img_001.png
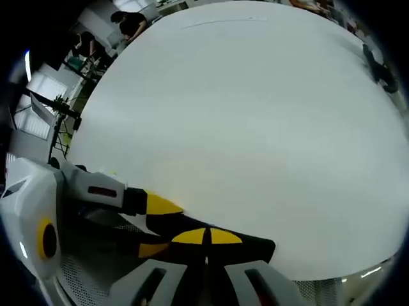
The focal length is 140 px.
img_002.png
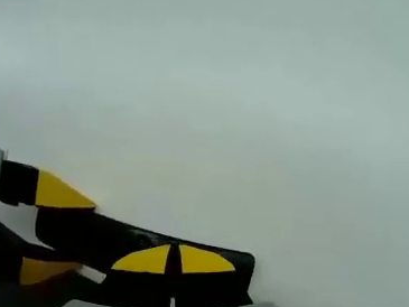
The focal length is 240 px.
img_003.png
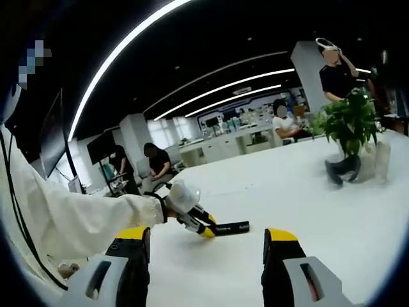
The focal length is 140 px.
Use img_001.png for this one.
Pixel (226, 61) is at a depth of 0.182 m.
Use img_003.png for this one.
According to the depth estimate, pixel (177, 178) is 1.124 m from the camera.
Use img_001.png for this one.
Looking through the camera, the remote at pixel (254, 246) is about 0.110 m away.
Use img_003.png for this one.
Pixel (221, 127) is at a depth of 4.319 m.
